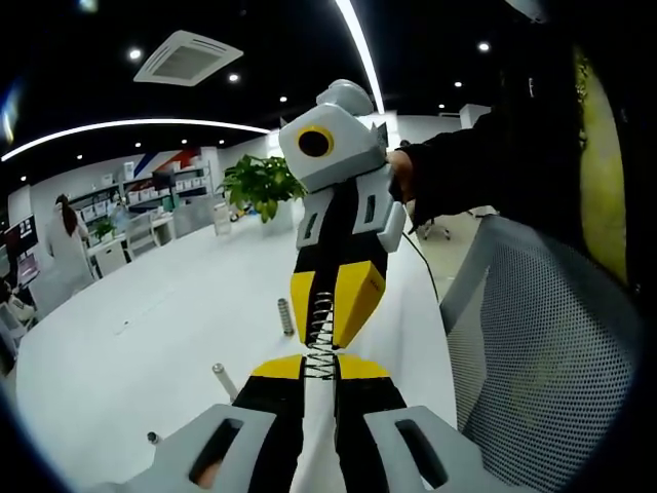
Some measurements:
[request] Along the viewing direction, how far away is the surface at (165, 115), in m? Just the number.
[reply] 2.727
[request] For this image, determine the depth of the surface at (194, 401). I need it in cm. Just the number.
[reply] 17.8
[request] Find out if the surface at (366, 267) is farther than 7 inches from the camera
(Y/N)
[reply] N
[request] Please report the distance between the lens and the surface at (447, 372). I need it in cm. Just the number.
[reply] 19.3
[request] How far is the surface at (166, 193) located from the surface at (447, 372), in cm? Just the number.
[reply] 588.6
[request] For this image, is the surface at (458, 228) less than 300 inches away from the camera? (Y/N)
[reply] Y
